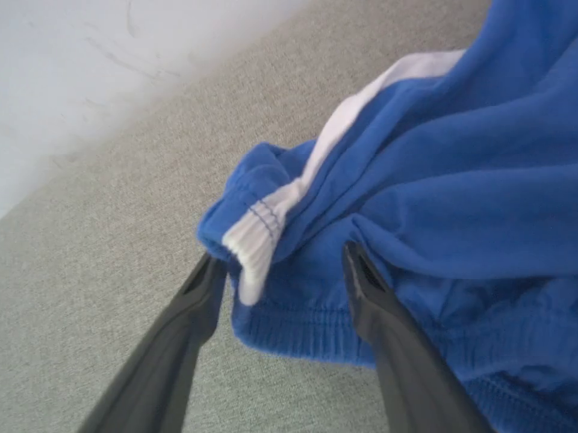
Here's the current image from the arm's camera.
[request] Check whether the surface at column 438, row 267 lies at a greater depth than the surface at column 367, row 41.
[A] No [B] Yes
[reply] A
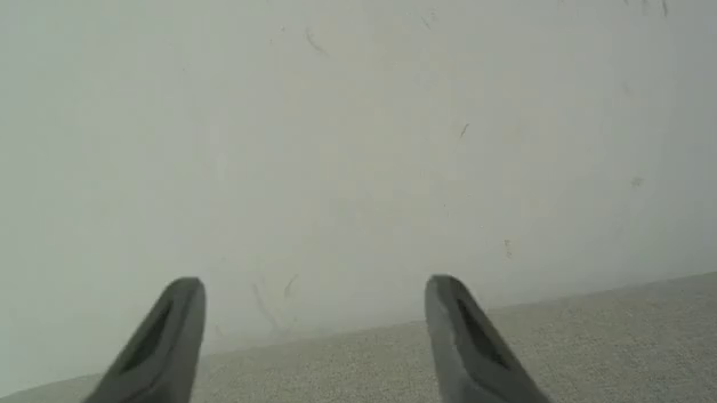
[request] Check whether the surface at column 541, row 241 lies at a greater depth than the surface at column 216, row 49.
[A] Yes [B] No
[reply] A
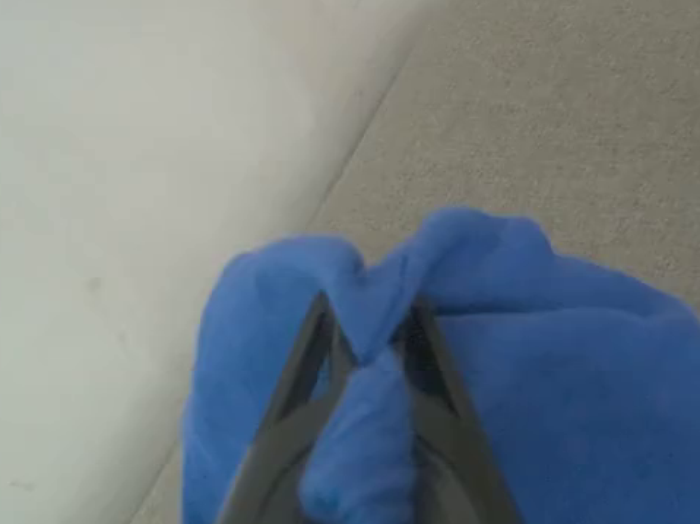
[request] Check whether the surface at column 38, row 76 lies at a greater depth than the surface at column 173, row 151.
[A] No [B] Yes
[reply] A
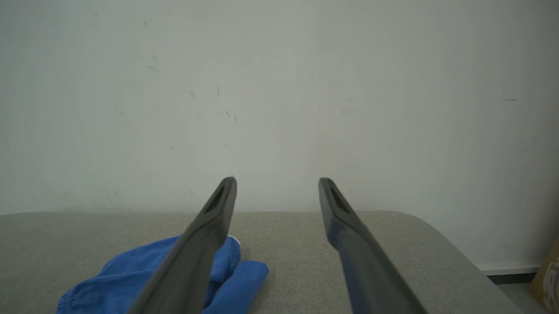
[request] Check whether the surface at column 283, row 251 lies at a greater depth than the surface at column 117, row 58.
[A] Yes [B] No
[reply] B
